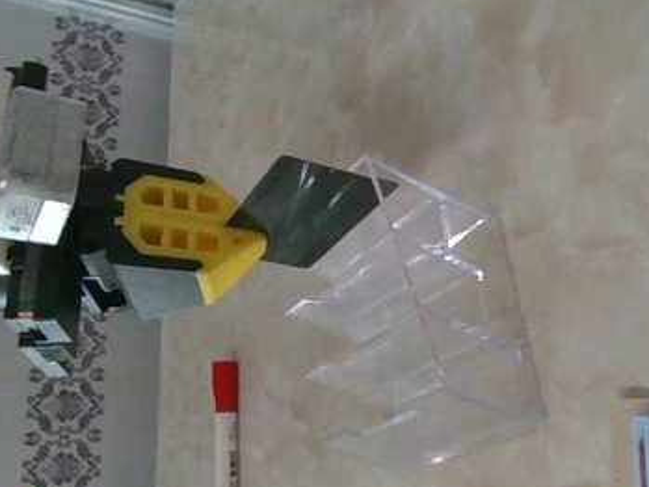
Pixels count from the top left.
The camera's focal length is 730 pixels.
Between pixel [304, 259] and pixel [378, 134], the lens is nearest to pixel [304, 259].
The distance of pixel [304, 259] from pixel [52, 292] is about 11 centimetres.
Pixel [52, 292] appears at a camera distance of 30 centimetres.
